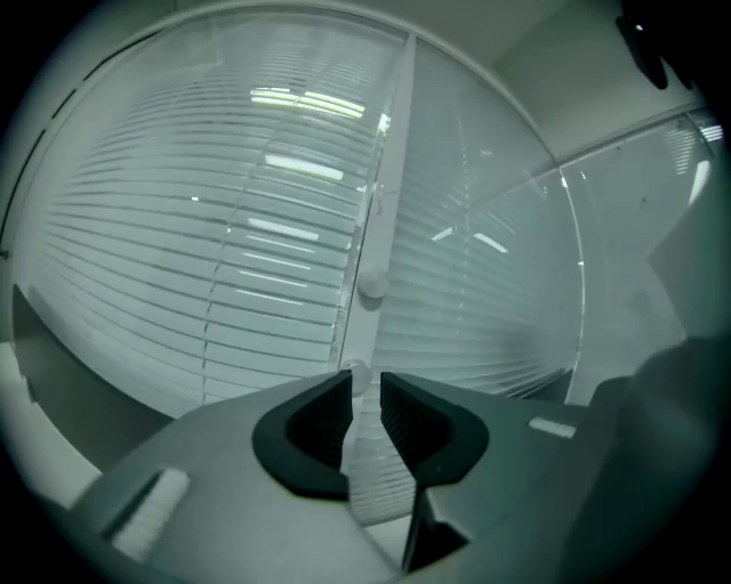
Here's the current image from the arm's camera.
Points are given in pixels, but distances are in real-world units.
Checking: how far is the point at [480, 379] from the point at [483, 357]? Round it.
4 centimetres
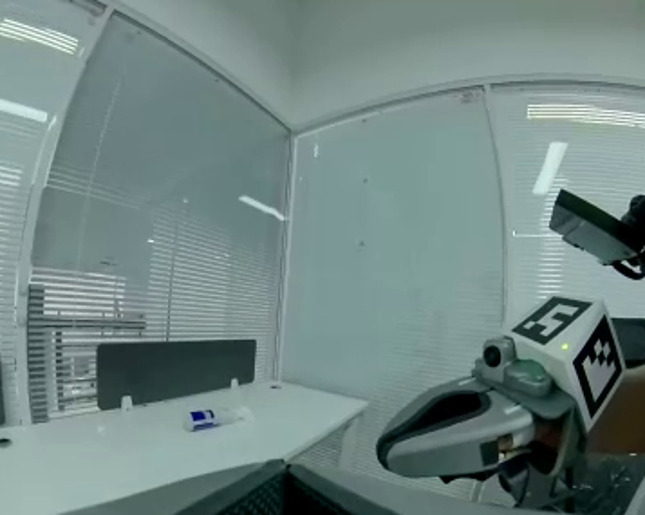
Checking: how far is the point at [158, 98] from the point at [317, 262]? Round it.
106 centimetres
